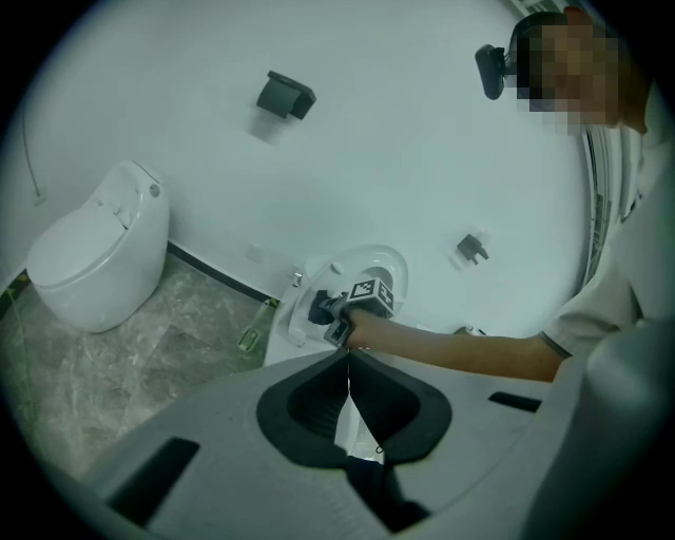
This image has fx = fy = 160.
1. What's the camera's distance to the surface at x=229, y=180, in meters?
0.574
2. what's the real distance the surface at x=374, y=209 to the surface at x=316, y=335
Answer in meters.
0.585
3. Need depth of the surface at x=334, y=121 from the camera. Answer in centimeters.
47.7
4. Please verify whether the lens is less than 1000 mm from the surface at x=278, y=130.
Yes
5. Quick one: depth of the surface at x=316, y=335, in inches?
22.6
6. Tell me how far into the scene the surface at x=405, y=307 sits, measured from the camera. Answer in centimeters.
104.2
